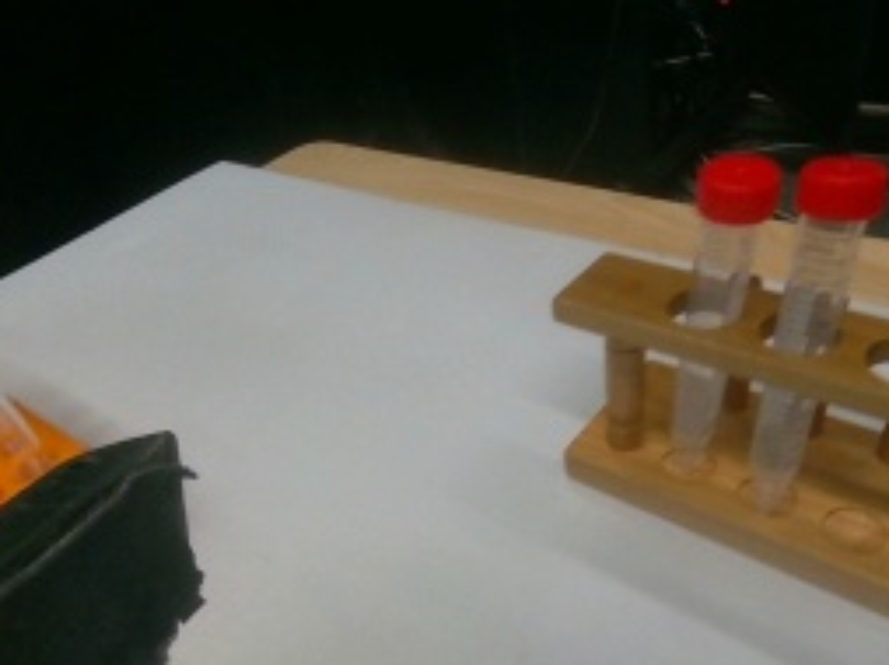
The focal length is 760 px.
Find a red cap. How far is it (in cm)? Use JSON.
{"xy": [740, 180], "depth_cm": 19.7}
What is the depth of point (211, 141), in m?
1.346
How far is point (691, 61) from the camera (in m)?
1.731
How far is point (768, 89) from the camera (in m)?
1.937
